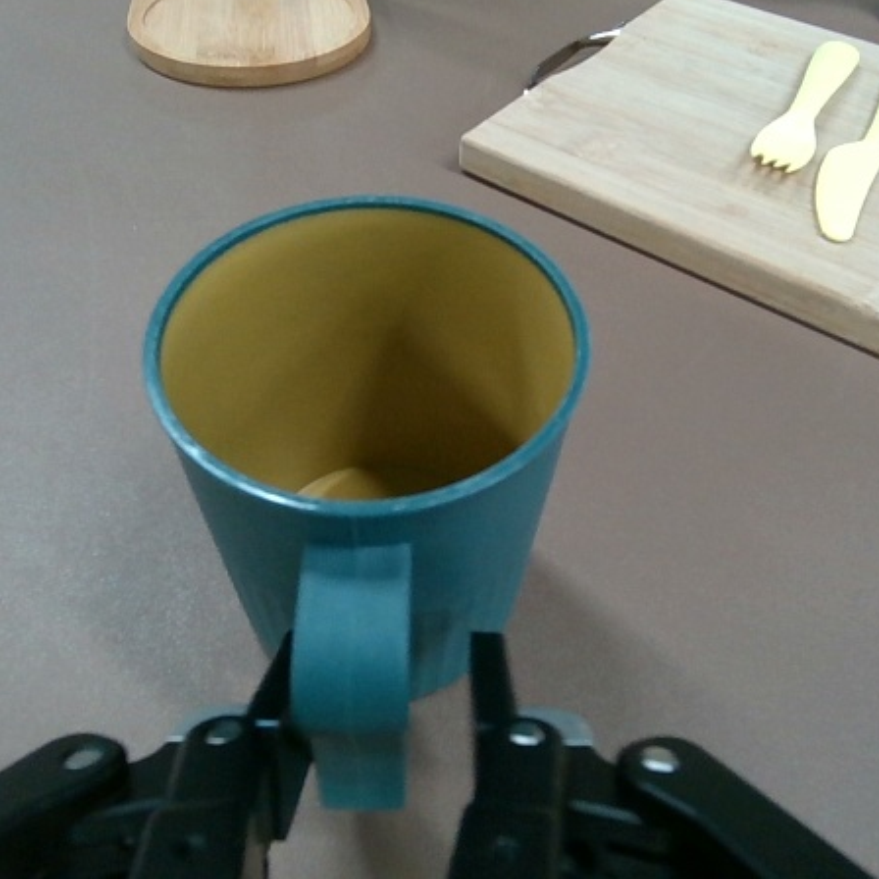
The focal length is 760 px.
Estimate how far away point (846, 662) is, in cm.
20.4
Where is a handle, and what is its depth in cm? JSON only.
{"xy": [352, 683], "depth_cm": 11.4}
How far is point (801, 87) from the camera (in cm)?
37.3
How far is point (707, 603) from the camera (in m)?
0.214
